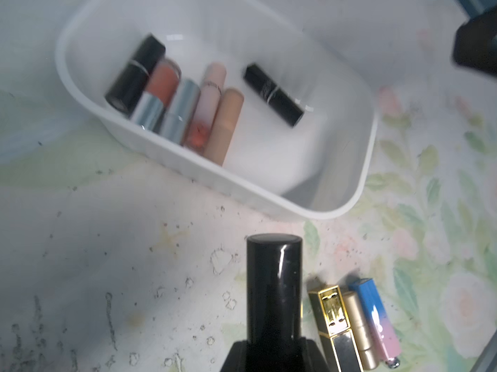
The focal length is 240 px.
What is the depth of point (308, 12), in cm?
34.2
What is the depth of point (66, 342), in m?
0.175
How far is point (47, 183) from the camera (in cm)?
19.5
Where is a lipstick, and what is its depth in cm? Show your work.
Location: (256, 77)
Edges: (246, 68), (298, 120)
Size in the image = √((298 − 246)² + (120 − 68)²) = 74 px
True size ≈ 7.6 cm
Depth = focal length × true size ÷ size in the image = 240 × 7.6 ÷ 74 = 24.6 cm
